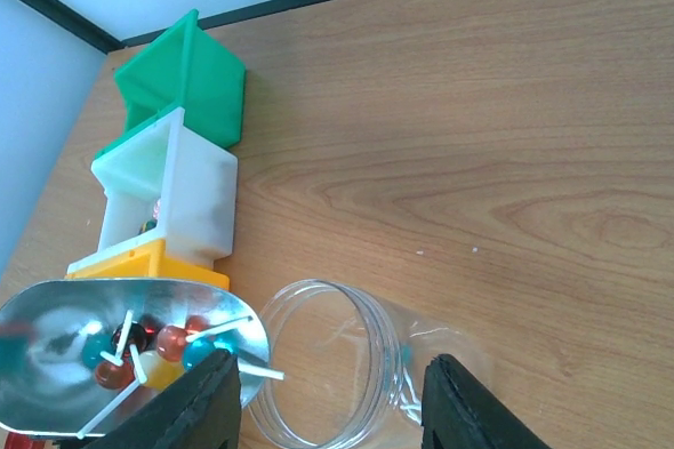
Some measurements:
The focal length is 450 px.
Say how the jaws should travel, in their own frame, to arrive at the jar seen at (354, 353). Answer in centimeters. 1.2 cm to the right, 13.2 cm down, 15.2 cm forward
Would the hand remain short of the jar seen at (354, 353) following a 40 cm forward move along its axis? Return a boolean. false
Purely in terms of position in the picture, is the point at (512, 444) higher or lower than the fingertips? lower
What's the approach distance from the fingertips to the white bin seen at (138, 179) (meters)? 0.362 m
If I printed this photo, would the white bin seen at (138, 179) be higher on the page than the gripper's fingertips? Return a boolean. true
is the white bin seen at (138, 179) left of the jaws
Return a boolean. true
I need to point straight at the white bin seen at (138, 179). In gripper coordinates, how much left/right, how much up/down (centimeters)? 20.8 cm to the left, 9.4 cm down
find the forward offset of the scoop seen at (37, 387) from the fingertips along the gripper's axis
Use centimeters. 5.7 cm
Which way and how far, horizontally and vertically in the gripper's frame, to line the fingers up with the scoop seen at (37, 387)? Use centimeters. 12.0 cm to the left, 6.6 cm down
